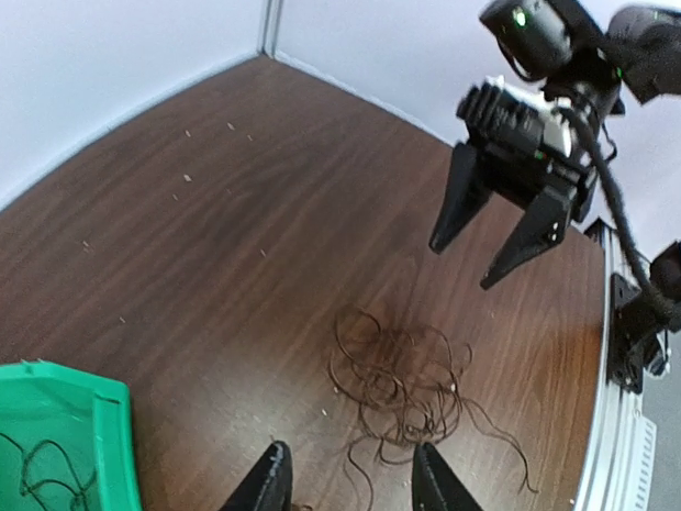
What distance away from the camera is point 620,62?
0.182m

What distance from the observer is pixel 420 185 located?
0.474m

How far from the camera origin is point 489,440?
0.291m

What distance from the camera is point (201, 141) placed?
0.435 meters

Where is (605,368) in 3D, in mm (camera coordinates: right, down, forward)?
(332, 139, 366)

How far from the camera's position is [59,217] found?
0.325 m

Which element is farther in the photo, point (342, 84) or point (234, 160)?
point (342, 84)

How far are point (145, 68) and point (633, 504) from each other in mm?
848

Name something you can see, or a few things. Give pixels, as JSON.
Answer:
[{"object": "cables", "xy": [400, 380]}]

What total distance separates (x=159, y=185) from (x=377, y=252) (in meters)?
0.254

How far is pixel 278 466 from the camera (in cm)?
7.6

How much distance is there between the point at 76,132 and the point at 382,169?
1.388 feet

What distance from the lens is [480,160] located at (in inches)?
9.43

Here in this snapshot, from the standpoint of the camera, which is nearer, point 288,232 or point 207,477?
point 207,477

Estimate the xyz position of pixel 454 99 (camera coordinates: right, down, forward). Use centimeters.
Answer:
(18.7, -25.9, 55.7)

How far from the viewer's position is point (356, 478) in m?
0.253

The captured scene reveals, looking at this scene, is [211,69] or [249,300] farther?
[211,69]

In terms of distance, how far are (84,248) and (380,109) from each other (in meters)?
0.471
